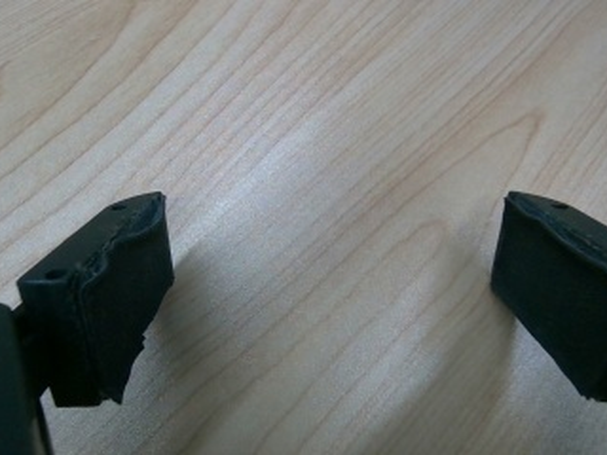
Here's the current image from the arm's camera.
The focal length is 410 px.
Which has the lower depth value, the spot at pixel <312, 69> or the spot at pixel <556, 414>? the spot at pixel <556, 414>
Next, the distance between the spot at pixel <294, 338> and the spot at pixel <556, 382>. 6.1 cm
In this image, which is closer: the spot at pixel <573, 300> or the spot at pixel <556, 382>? the spot at pixel <573, 300>
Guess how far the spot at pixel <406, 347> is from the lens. 9.6 cm
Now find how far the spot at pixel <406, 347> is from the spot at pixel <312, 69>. 8.8 cm
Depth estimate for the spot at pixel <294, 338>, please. 9.7 cm
